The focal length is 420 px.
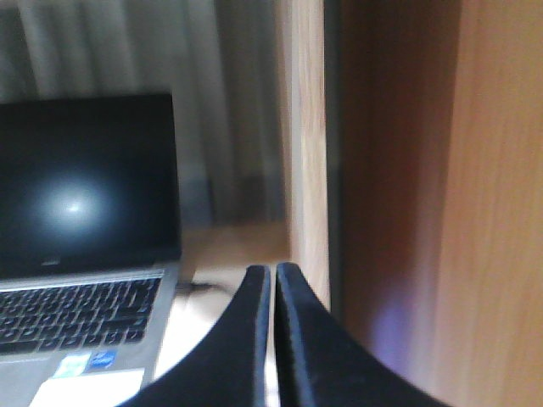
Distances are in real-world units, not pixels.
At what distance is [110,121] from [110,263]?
0.180 metres

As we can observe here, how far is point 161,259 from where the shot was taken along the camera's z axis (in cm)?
52.7

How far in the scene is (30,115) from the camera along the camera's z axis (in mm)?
544

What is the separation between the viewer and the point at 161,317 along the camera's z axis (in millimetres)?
430

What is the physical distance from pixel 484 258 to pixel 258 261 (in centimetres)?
27.8

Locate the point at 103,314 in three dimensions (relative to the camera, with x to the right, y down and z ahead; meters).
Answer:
(-0.175, 0.131, 0.444)

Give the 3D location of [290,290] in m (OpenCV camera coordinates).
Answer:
(0.005, 0.023, 0.098)

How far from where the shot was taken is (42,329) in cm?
42.7

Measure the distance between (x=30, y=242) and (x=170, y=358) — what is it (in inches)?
10.64

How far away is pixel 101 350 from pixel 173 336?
67 millimetres

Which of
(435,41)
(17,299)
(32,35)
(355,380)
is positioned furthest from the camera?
(32,35)

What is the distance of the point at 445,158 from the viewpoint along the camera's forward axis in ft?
1.202

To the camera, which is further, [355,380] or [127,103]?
[127,103]

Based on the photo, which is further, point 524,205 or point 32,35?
point 32,35

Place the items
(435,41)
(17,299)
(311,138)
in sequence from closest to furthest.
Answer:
(311,138)
(435,41)
(17,299)

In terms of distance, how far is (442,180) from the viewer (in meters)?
0.373

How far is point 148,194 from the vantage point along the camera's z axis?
1.735ft

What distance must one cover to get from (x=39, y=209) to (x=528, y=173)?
0.521 meters

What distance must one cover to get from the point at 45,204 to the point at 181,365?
0.526 m

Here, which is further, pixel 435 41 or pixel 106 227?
pixel 106 227

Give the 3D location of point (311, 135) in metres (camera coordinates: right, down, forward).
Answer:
(0.029, -0.038, 0.284)

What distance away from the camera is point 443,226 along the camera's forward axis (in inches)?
14.90

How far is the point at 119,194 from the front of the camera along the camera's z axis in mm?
527
